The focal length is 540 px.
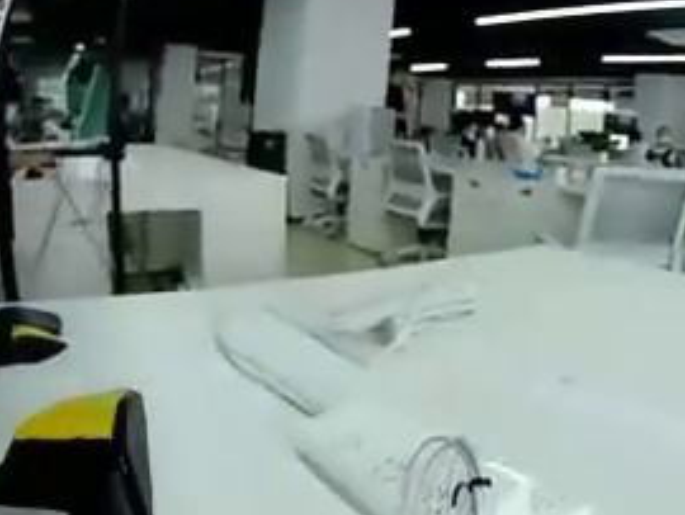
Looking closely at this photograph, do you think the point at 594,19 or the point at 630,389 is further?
the point at 594,19

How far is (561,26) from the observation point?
424.2 centimetres

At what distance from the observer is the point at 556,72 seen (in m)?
4.348

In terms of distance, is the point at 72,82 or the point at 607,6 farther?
the point at 607,6

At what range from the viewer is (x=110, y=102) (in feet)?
5.173

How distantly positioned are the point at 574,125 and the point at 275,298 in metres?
4.278

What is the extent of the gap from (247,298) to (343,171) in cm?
360.6

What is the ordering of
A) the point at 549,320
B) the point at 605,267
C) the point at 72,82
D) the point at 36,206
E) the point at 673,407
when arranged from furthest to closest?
the point at 36,206, the point at 72,82, the point at 605,267, the point at 549,320, the point at 673,407

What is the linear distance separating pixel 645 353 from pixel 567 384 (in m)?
0.138

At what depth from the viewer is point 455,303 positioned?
0.694 metres

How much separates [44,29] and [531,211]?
2450mm

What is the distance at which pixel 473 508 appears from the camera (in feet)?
0.667

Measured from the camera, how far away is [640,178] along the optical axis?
61.72 inches

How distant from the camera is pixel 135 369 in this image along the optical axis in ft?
1.717

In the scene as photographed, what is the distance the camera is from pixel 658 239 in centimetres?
157.9

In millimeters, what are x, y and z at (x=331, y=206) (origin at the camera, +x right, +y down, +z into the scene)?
(-97, -420, 4470)

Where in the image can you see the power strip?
[424,488]

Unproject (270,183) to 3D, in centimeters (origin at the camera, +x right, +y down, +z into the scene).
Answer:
(-31.9, -31.1, 231.2)
